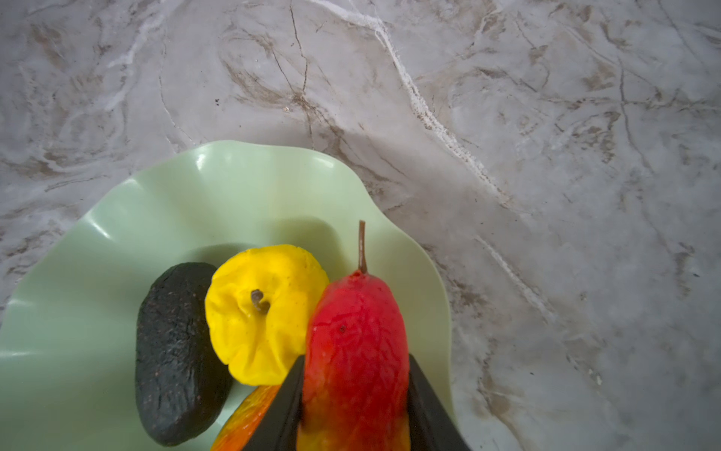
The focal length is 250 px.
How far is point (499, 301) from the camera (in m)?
0.169
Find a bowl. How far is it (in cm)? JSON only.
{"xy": [234, 196], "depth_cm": 15.3}
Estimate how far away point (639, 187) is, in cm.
18.1
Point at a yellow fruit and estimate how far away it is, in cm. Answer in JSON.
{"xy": [266, 288], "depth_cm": 11.6}
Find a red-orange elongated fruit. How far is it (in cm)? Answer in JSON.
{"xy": [354, 417], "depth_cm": 6.8}
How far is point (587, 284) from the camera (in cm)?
16.8
